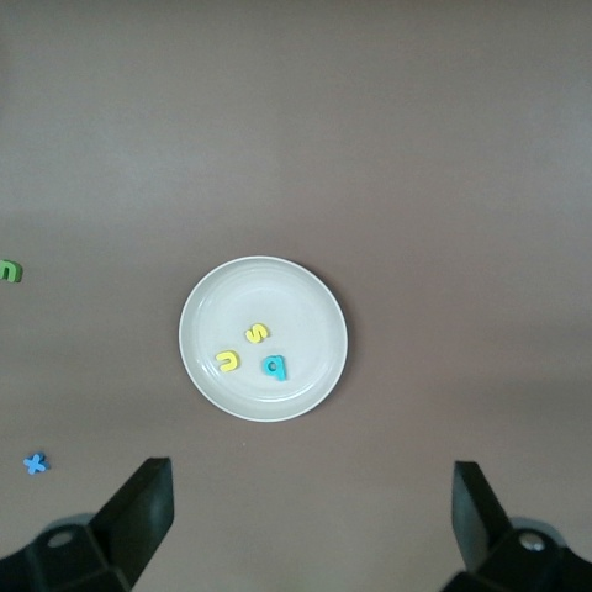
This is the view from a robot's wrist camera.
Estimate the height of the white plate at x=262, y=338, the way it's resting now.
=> 17 millimeters
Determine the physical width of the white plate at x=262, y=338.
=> 198 millimeters
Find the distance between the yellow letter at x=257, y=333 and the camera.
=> 566 millimeters
